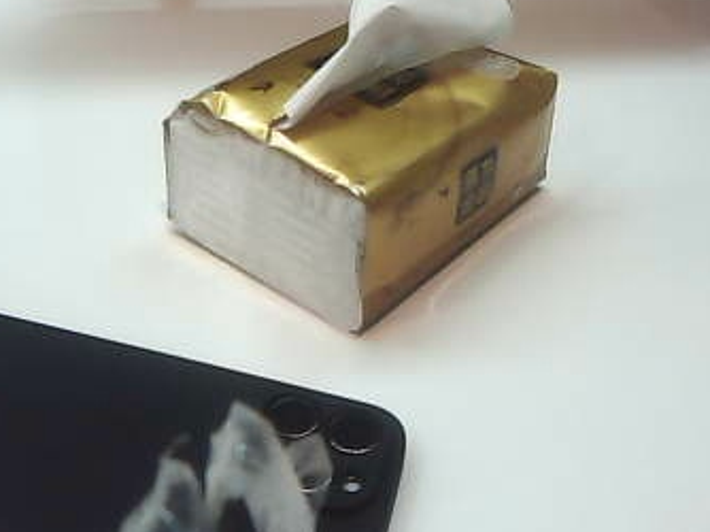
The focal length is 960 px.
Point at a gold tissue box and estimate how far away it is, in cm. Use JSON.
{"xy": [364, 171], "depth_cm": 32.2}
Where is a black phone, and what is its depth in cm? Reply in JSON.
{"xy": [60, 454], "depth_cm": 27.8}
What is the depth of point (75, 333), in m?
0.32
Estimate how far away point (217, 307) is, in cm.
35.0
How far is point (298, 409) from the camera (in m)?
0.29
